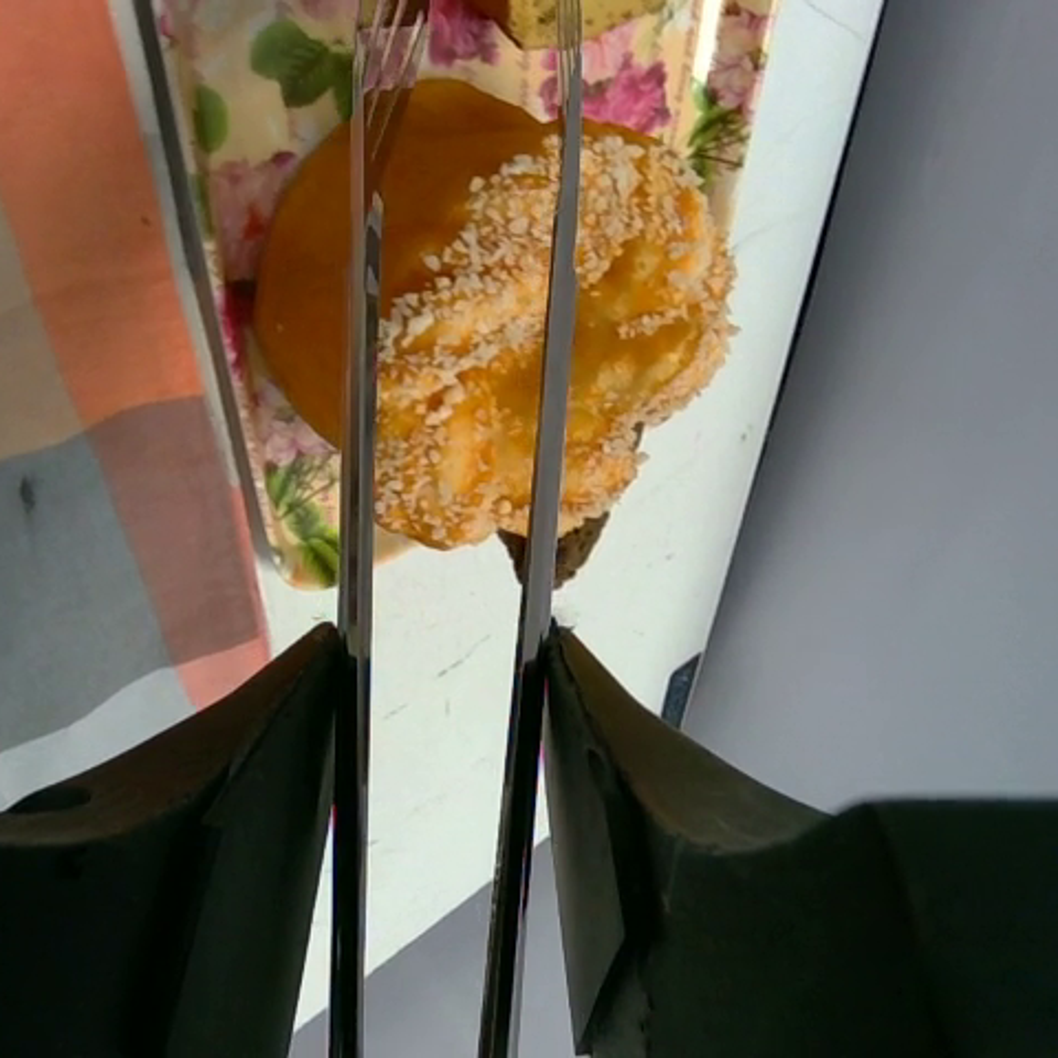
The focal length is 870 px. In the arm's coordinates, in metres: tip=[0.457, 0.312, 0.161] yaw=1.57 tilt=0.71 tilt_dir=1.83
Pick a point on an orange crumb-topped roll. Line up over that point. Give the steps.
Orange crumb-topped roll: pixel (470, 177)
Where the gripper would land: (133, 345)
Gap right in the image ≈ 0.067 m
Gap up in the image ≈ 0.045 m
Image right, in the arm's axes = (cos(yaw), sin(yaw)) = (cos(1.57), sin(1.57)) = (0.001, 1.000)
Image up, in the arm's axes = (-sin(yaw), cos(yaw)) = (-1.000, 0.001)
Move = gap right * image right + gap up * image up = 0.067 * (0.001, 1.000) + 0.045 * (-1.000, 0.001) = (-0.045, 0.067) m
New position = tip + move = (0.457, 0.312) + (-0.045, 0.067) = (0.412, 0.379) m
Distance to move = sqrt((-0.045)^2 + 0.067^2) = 0.081 m
Already lined up (within 0.02 m)? 0.081 >= 0.02, so no
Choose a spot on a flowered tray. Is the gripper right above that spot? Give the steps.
Flowered tray: pixel (261, 71)
Where the gripper would land: (133, 345)
Gap right in the image ≈ 0.048 m
Gap up in the image ≈ 0.059 m
Image right, in the arm's axes = (cos(yaw), sin(yaw)) = (cos(1.57), sin(1.57)) = (0.001, 1.000)
Image up, in the arm's axes = (-sin(yaw), cos(yaw)) = (-1.000, 0.001)
Move = gap right * image right + gap up * image up = 0.048 * (0.001, 1.000) + 0.059 * (-1.000, 0.001) = (-0.059, 0.048) m
New position = tip + move = (0.457, 0.312) + (-0.059, 0.048) = (0.398, 0.360) m
Distance to move = sqrt((-0.059)^2 + 0.048^2) = 0.076 m
Lined up (within 0.02 m)? 0.076 >= 0.02, so no
